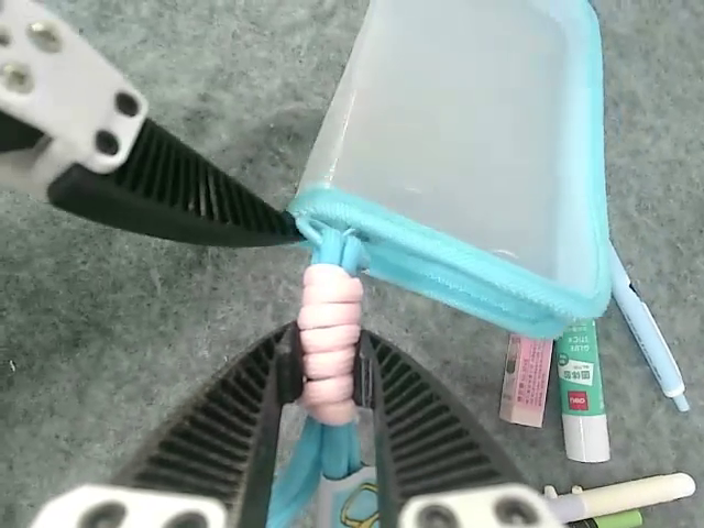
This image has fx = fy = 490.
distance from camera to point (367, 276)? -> 9.7 inches
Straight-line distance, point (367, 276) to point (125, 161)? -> 5.9 inches
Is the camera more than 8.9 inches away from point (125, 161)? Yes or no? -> no
